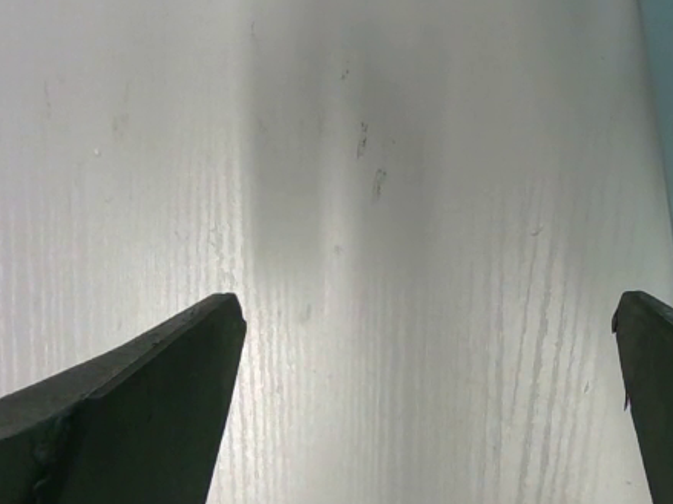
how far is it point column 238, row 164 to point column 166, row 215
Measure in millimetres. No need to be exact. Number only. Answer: 30
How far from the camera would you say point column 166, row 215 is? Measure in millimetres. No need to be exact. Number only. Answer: 234
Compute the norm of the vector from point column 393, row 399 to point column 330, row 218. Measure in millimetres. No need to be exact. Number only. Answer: 71
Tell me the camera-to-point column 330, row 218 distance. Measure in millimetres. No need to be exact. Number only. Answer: 234
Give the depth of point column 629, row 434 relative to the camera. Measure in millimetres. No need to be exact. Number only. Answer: 249
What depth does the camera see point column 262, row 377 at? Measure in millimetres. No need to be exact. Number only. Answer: 246
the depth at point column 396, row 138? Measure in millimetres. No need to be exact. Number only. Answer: 227
